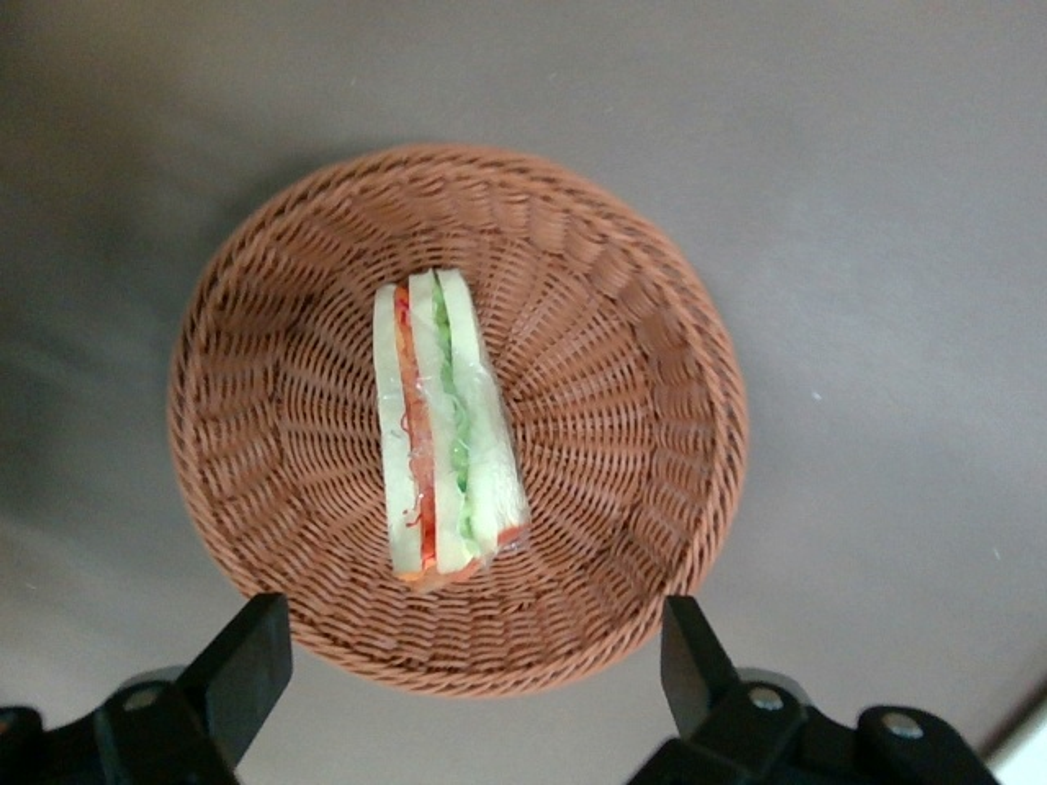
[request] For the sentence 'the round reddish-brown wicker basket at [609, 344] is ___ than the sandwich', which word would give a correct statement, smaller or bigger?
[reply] bigger
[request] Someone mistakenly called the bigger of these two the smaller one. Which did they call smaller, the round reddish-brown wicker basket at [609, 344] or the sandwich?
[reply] the round reddish-brown wicker basket
